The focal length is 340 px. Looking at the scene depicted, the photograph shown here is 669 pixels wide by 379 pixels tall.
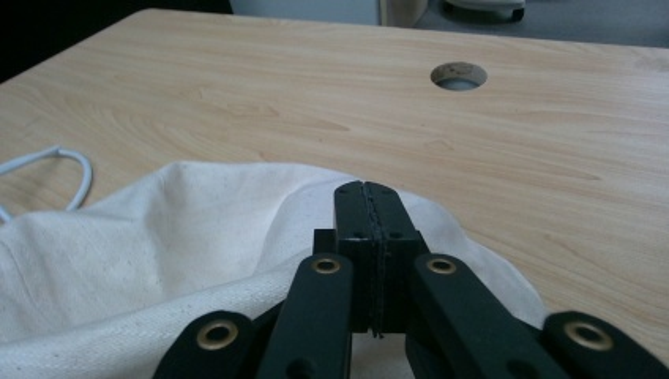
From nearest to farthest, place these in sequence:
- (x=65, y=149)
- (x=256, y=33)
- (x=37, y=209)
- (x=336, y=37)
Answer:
(x=37, y=209), (x=65, y=149), (x=336, y=37), (x=256, y=33)

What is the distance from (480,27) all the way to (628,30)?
58.5 cm

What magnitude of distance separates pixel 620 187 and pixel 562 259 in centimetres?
7.1

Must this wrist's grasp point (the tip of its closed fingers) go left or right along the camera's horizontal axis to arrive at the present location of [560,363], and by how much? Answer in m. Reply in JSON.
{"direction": "right", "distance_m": 0.027}

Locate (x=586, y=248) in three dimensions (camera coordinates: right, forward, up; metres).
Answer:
(0.138, 0.186, -0.033)

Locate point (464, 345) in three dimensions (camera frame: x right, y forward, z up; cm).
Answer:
(1.9, 5.1, -2.3)

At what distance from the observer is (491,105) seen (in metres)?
0.28

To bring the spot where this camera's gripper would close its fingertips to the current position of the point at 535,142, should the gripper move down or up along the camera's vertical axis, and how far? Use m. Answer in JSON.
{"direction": "up", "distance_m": 0.040}

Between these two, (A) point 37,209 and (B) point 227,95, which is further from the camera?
(B) point 227,95

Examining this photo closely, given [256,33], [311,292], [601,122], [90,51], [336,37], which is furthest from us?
[90,51]

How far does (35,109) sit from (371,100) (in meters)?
0.38

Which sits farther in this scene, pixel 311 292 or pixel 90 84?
pixel 90 84

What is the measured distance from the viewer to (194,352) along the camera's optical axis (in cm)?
5.2

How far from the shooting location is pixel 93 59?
1.528 ft

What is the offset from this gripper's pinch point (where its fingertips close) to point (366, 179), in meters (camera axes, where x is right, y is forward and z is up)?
(0.015, 0.132, 0.014)

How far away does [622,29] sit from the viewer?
1.46m

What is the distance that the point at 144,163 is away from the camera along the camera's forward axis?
0.959 feet

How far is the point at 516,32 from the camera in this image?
1561mm

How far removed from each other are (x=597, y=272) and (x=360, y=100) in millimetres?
214

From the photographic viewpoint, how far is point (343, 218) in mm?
90

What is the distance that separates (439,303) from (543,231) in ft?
0.56

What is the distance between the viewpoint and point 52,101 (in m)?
0.40

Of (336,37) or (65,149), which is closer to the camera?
(65,149)

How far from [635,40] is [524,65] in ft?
5.16

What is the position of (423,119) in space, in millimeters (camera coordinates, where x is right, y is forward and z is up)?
(73, 281, 57)

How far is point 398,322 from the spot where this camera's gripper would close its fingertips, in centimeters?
4.0

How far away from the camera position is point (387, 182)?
239 mm
